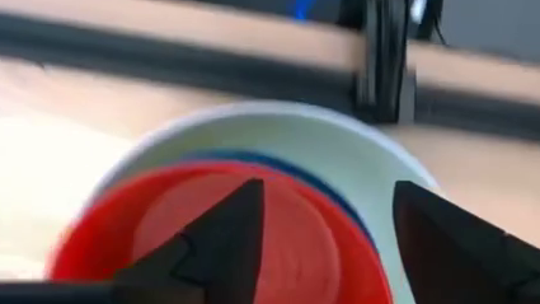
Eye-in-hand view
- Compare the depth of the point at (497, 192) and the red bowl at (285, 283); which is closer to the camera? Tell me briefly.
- Should be the red bowl at (285, 283).
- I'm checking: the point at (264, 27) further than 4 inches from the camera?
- yep
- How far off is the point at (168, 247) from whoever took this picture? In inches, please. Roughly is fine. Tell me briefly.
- Looks like 3 inches.
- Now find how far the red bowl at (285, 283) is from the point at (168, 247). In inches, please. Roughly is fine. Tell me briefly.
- That's roughly 4 inches.
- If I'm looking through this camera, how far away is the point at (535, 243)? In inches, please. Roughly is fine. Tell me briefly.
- Estimated at 8 inches.
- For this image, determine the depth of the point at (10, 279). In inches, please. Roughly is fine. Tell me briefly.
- It's roughly 9 inches from the lens.
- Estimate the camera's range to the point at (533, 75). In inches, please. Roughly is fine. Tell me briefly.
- 7 inches from the camera.
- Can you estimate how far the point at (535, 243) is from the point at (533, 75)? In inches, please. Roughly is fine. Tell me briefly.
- Around 3 inches, point to point.
